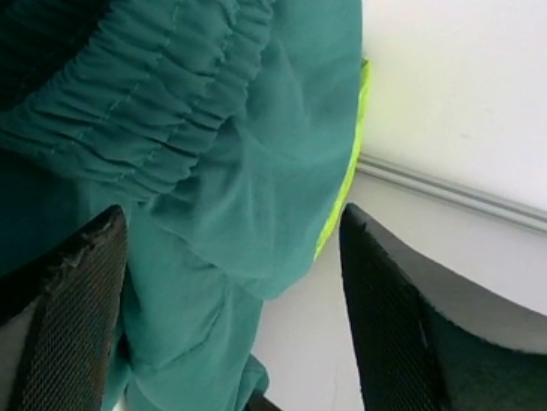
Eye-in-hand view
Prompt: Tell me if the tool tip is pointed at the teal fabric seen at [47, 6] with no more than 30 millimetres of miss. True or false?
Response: False

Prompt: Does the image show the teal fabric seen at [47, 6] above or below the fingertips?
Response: Above

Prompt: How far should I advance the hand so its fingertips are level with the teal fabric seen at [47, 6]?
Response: Around 2.7 centimetres

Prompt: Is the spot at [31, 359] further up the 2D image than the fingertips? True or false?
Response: False

